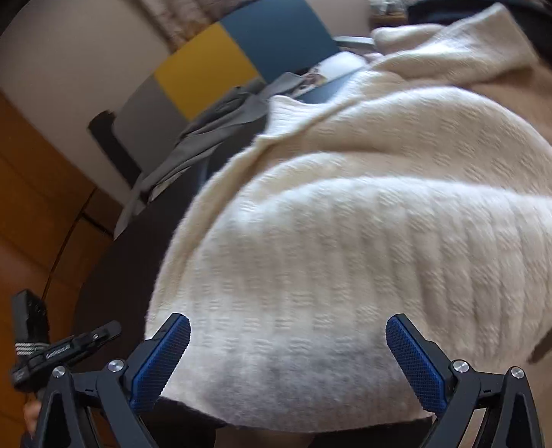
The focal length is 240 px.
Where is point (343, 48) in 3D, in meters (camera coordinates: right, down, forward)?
(0.282, -0.787, 0.800)

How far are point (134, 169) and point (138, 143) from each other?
0.199 meters

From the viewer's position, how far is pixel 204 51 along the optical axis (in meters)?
0.842

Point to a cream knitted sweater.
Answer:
(364,244)

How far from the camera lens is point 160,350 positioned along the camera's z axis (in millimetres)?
75

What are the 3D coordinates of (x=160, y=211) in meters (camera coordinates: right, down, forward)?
(-0.284, -0.036, 0.535)

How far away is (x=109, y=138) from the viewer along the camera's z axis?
3.503ft

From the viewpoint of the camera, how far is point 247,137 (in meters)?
0.494

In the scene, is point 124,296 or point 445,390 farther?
point 124,296

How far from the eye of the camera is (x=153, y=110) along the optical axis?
3.185 ft

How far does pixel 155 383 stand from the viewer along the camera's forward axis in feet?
0.215

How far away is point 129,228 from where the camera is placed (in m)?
0.647

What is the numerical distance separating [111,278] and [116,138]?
0.962 metres

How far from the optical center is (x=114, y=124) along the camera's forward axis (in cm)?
100.7

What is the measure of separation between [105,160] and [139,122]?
0.560 metres

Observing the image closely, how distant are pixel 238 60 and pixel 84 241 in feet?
4.101

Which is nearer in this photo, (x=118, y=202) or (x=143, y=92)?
(x=143, y=92)

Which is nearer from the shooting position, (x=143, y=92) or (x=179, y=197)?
(x=179, y=197)
